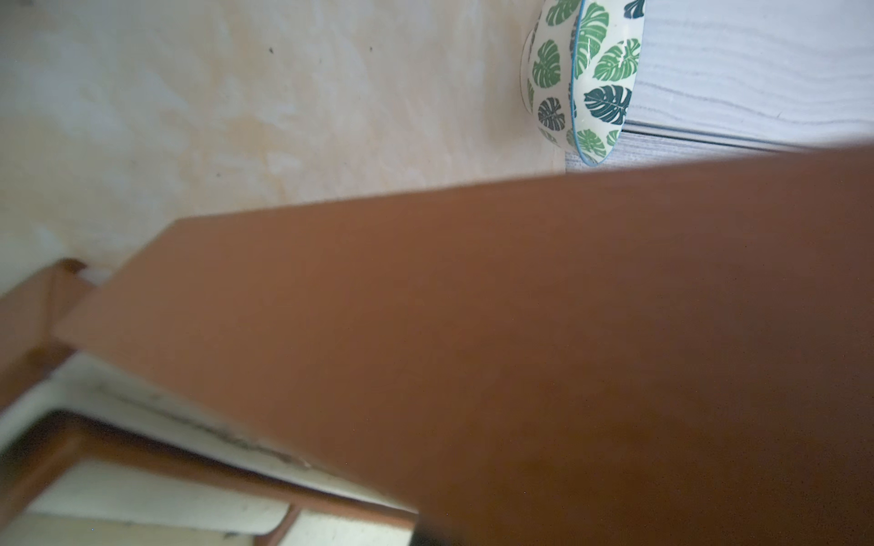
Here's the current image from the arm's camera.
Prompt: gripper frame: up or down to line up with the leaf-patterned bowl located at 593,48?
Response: up

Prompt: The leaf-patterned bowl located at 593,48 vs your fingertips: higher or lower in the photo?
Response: higher

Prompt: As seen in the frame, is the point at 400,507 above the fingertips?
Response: no

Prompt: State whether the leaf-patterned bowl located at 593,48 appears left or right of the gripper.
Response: right

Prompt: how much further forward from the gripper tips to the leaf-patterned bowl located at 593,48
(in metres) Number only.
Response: 0.217

